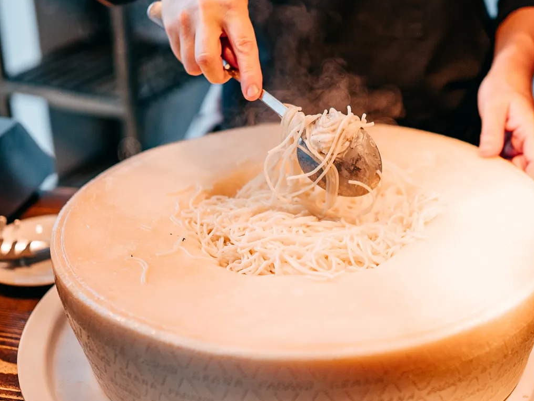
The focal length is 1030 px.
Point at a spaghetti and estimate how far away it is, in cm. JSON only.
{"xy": [307, 209], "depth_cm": 104.7}
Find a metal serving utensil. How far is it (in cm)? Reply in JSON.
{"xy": [345, 161], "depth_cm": 100.9}
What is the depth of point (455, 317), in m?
0.803
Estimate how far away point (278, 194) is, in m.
1.036
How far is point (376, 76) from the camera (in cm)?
130.1
